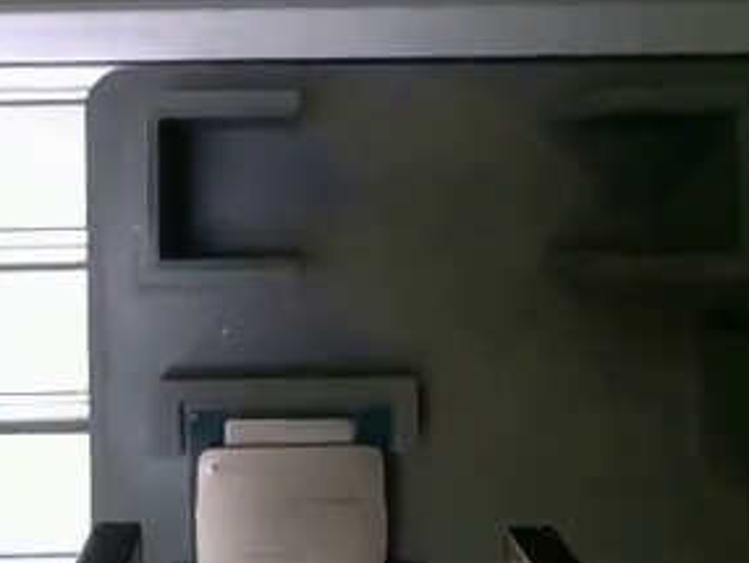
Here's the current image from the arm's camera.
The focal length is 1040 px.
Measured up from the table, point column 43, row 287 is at 0.0 inches.
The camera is 9.8 inches above the table.
